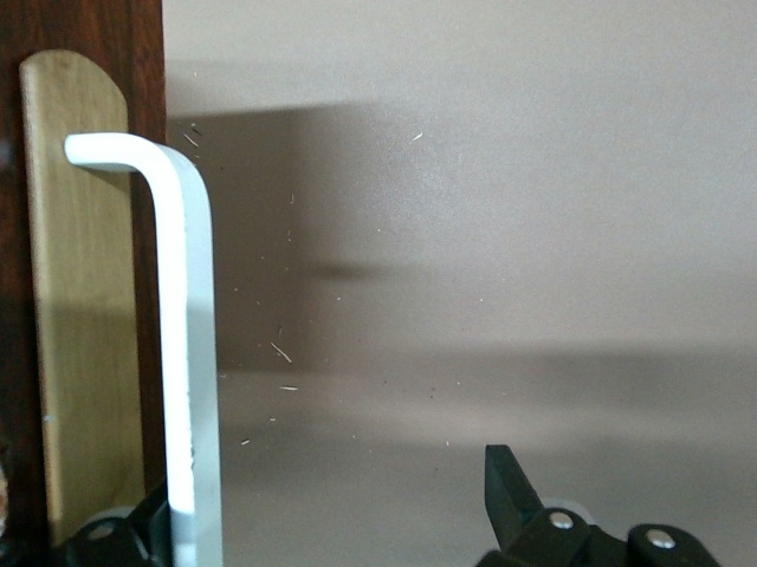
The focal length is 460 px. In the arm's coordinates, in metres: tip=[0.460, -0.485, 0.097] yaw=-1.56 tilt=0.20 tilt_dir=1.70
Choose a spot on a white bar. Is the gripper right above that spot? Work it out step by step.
White bar: at (188, 356)
Where the gripper would land: (401, 374)
Gap right in the image ≈ -0.023 m
Gap up in the image ≈ 0.053 m
Image right, in the arm's axes = (cos(yaw), sin(yaw)) = (cos(-1.56), sin(-1.56)) = (0.011, -1.000)
Image up, in the arm's axes = (-sin(yaw), cos(yaw)) = (1.000, 0.011)
Move = gap right × image right + gap up × image up = -0.023 × (0.011, -1.000) + 0.053 × (1.000, 0.011) = (0.053, 0.024) m
New position = tip + move = (0.460, -0.485) + (0.053, 0.024) = (0.513, -0.461) m
Length of the move = √(0.053² + 0.024²) = 0.058 m
Lined up (within 0.02 m)? 0.058 ≥ 0.02, so no
